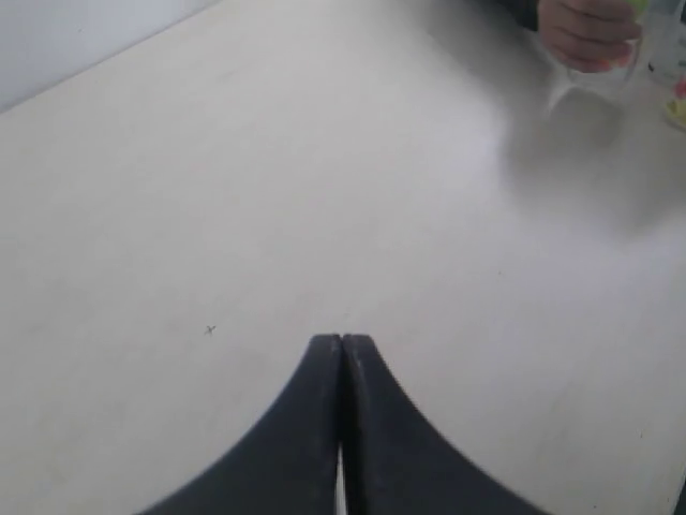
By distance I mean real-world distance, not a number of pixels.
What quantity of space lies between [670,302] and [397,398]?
0.420 m

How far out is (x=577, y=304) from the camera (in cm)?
42.2

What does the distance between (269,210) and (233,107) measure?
164 mm

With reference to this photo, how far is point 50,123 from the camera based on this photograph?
568mm

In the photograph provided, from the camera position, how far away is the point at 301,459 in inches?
2.75

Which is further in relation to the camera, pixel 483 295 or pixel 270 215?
pixel 270 215

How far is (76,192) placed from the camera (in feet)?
1.648

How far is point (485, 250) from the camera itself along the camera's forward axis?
18.00 inches

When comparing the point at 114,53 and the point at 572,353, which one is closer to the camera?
the point at 572,353

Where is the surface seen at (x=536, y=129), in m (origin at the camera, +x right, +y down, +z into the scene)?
(0.206, -0.110, 0.560)

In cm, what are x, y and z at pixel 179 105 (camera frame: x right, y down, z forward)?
(-17.9, -14.2, 58.9)

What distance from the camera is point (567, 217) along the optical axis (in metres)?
0.481

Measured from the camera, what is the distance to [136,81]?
2.029 ft

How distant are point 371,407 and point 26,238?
473mm

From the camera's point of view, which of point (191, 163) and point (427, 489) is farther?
point (191, 163)

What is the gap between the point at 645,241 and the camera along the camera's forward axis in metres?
0.462

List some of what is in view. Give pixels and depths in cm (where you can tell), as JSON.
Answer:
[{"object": "clear bottle", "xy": [600, 81]}, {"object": "bare beige table", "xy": [269, 193], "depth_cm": 50.1}]

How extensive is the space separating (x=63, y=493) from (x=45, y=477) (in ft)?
0.056
